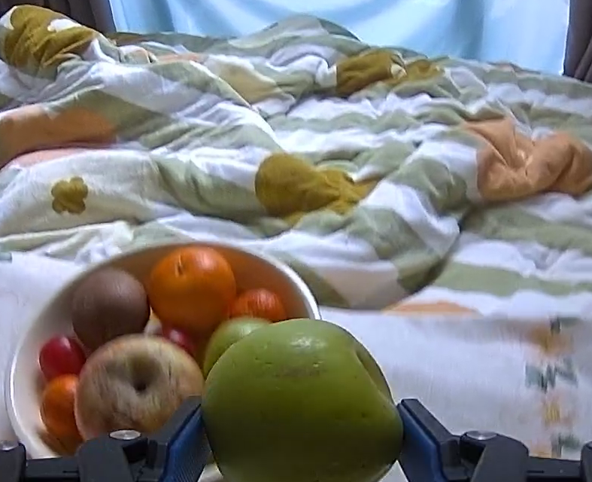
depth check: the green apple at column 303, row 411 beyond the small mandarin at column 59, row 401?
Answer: no
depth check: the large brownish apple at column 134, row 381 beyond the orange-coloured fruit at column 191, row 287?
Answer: no
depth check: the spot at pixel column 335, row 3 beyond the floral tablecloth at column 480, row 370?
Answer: yes
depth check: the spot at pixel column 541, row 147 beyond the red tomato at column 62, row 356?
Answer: yes
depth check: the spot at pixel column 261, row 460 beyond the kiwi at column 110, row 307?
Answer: no
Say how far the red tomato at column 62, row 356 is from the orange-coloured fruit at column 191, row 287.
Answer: The distance separating the red tomato at column 62, row 356 and the orange-coloured fruit at column 191, row 287 is roughly 92 mm.
